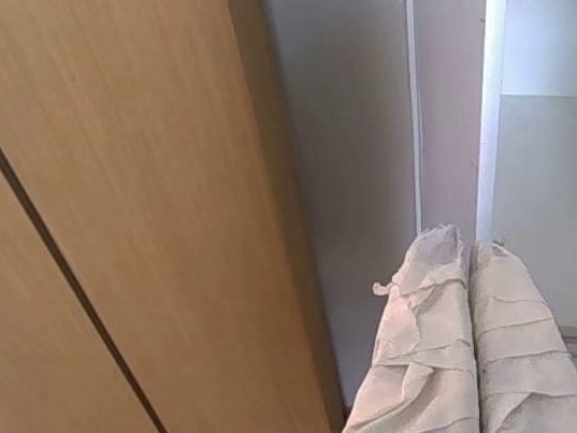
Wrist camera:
Prompt: Need the closer of the point at x=350, y=3 and the point at x=239, y=84 to the camera.
(A) the point at x=350, y=3 (B) the point at x=239, y=84
Response: (B) the point at x=239, y=84

Prompt: Give me the depth of the point at x=51, y=184.
(A) 350 millimetres (B) 92 millimetres (C) 179 millimetres (D) 684 millimetres
Response: (D) 684 millimetres

Prompt: Between the point at x=62, y=113 and the point at x=46, y=231, which is nearer the lens?
(A) the point at x=62, y=113 (B) the point at x=46, y=231
Response: (A) the point at x=62, y=113

